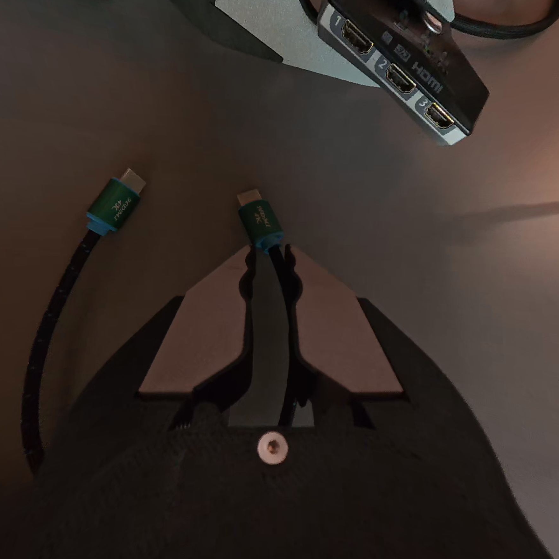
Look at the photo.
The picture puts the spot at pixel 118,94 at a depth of 0.17 meters.
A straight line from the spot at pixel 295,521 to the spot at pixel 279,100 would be 0.21 meters long.
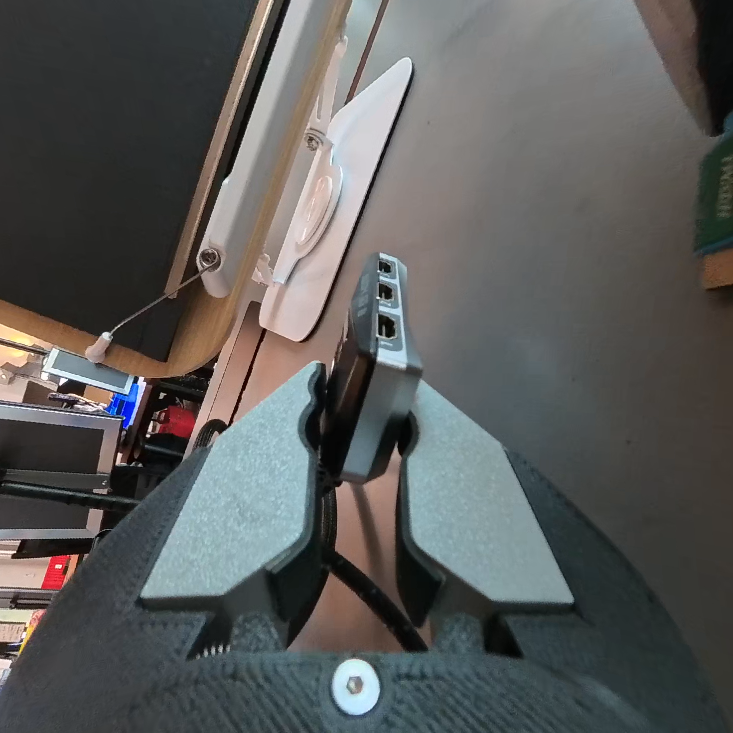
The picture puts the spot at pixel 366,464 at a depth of 0.10 meters.
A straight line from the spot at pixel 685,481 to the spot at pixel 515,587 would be 0.06 meters long.
